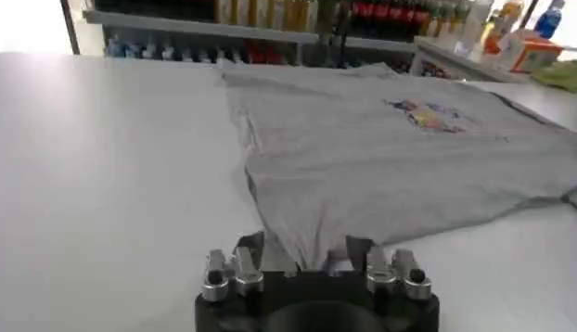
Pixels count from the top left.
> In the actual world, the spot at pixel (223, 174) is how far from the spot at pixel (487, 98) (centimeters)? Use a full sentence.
The distance of the spot at pixel (223, 174) from the spot at pixel (487, 98) is about 60.8 cm.
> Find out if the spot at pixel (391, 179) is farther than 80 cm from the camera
no
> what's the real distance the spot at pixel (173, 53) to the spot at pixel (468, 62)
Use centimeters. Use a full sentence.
The spot at pixel (173, 53) and the spot at pixel (468, 62) sit about 114.1 cm from each other.
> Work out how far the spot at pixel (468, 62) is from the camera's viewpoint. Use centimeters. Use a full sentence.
The range from the camera to the spot at pixel (468, 62) is 105.8 cm.
